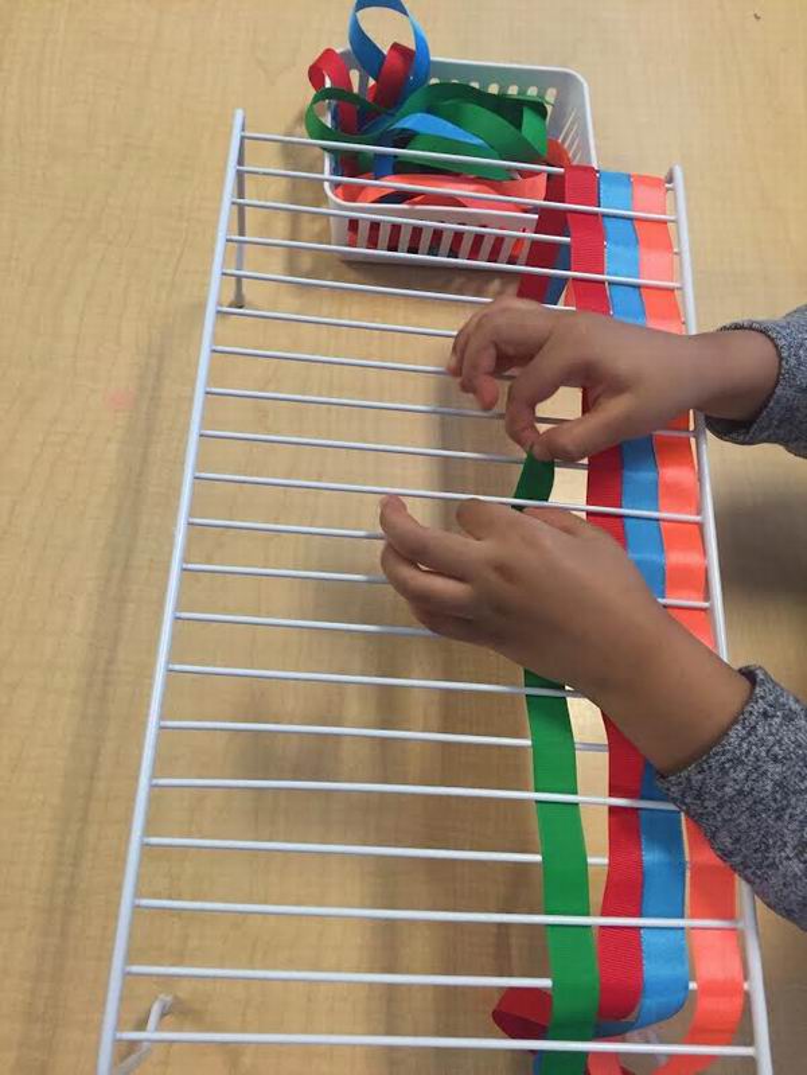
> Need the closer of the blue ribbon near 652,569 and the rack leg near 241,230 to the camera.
The blue ribbon
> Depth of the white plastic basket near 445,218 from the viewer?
645 mm
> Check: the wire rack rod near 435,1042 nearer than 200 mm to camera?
Nope
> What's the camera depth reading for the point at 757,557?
633 mm
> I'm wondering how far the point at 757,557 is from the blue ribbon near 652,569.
131 mm
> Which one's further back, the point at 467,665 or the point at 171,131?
The point at 171,131
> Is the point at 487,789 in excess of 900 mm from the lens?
Nope
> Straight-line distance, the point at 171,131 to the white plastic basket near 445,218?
168 mm
